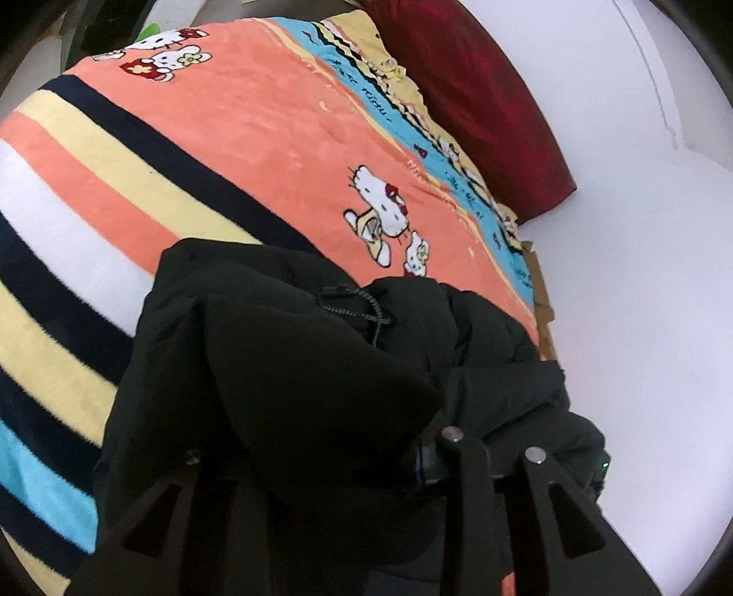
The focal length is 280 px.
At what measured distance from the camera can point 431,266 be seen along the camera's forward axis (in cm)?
51.5

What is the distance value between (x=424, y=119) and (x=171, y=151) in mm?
1043

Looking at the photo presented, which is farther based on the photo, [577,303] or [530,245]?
[530,245]

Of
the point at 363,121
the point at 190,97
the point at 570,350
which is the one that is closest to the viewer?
the point at 190,97

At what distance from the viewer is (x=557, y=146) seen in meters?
1.03

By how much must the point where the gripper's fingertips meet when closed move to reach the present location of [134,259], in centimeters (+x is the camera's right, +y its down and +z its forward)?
(-16.1, -6.9, 1.7)

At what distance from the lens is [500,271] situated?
960mm

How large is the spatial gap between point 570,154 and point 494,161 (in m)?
0.53

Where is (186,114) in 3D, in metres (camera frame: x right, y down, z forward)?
(-0.190, -0.208, 0.203)

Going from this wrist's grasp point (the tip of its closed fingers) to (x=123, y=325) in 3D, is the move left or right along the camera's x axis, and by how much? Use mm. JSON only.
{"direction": "left", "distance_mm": 154}

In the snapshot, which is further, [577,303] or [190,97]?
[577,303]

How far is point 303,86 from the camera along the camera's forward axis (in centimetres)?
39.5

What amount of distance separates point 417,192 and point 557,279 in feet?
3.29

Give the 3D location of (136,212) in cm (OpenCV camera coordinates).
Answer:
(-17.2, -7.3, 15.3)

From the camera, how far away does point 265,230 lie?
0.23m

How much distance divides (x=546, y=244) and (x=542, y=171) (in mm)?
406

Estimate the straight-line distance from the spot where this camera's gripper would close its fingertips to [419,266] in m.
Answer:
0.38

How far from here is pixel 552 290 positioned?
1135 millimetres

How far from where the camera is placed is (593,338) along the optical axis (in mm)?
870

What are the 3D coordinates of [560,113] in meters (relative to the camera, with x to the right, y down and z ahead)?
(1.038, -1.024, 0.926)

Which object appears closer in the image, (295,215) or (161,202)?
(161,202)

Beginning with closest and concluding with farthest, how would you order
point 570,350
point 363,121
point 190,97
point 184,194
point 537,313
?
point 184,194, point 190,97, point 363,121, point 570,350, point 537,313

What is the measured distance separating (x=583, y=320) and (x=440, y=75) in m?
1.24

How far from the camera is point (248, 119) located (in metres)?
0.26

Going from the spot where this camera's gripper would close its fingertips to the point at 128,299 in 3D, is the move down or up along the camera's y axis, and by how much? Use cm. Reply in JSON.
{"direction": "up", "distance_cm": 4.1}

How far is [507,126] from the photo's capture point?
1.00m

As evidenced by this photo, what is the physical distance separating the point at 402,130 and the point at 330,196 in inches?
23.19
